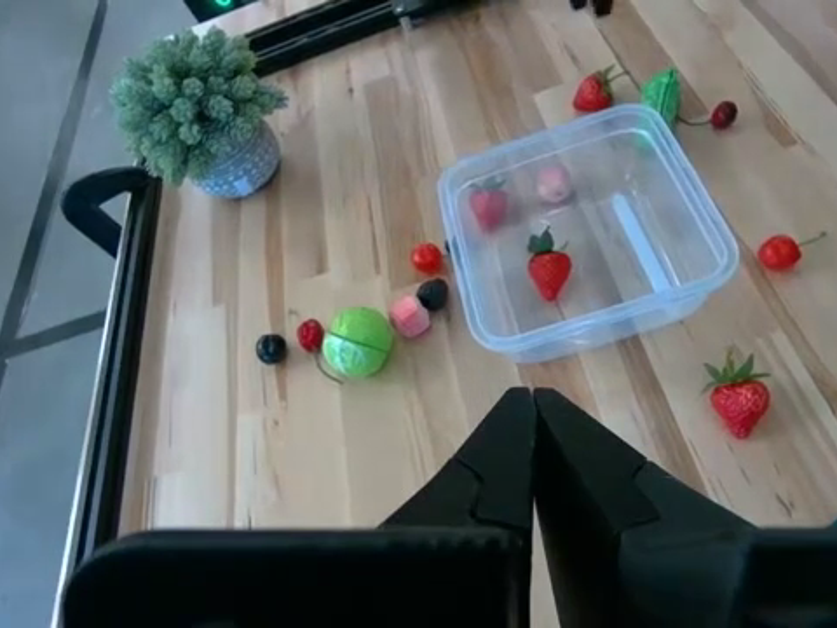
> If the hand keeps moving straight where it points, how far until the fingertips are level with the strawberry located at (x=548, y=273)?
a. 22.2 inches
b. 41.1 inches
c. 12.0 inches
c
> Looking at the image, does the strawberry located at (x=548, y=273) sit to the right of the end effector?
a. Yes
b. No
a
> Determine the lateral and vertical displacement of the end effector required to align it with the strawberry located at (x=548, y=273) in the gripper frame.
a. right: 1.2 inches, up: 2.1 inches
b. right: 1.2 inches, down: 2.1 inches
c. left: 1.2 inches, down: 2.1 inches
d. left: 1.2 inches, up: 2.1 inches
b
